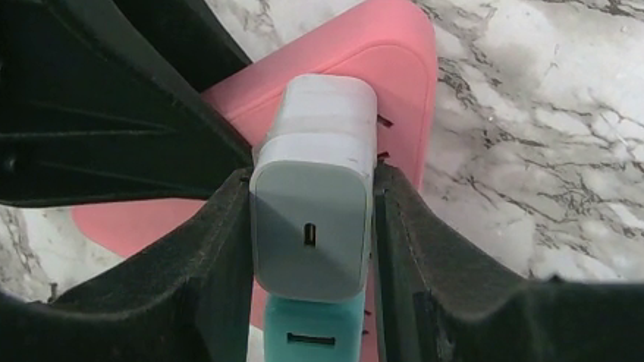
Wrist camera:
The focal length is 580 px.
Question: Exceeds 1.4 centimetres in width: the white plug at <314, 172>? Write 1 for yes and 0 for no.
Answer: 1

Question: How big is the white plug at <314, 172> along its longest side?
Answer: Roughly 5.7 centimetres at its longest.

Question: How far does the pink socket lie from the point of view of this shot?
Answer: 15.4 centimetres from the camera.

